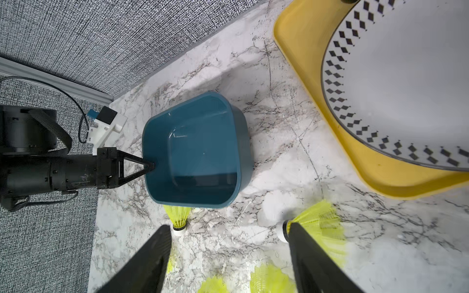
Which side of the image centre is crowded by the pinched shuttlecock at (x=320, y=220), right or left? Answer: Right
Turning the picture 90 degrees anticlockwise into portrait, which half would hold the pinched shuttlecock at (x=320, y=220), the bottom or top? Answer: Top
